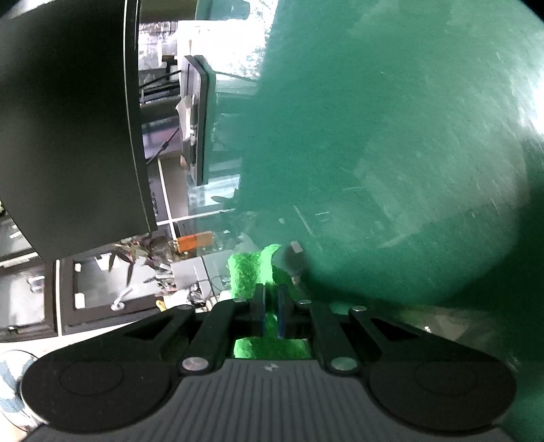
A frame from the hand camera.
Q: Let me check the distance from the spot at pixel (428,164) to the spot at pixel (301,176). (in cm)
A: 9.5 centimetres.
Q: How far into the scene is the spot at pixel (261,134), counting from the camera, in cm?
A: 20.6 centimetres.
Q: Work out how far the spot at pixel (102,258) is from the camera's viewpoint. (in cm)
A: 130.4 centimetres.
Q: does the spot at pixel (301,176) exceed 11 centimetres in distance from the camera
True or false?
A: True.
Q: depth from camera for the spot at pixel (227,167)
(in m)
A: 0.303 metres.
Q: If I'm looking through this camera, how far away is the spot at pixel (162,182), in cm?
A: 174.4 centimetres.
